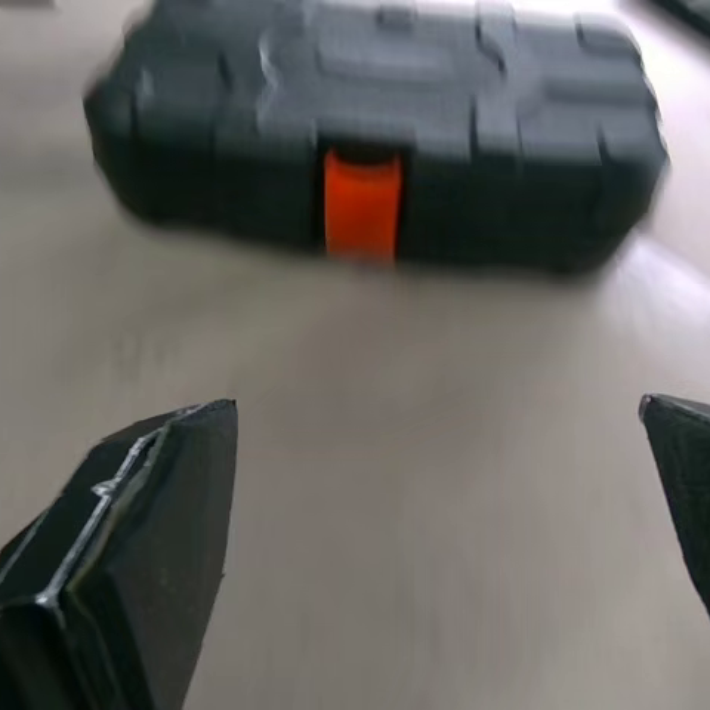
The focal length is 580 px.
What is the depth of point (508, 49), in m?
0.272
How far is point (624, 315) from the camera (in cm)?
23.9
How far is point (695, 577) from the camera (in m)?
0.084
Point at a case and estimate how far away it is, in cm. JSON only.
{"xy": [382, 119], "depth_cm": 23.2}
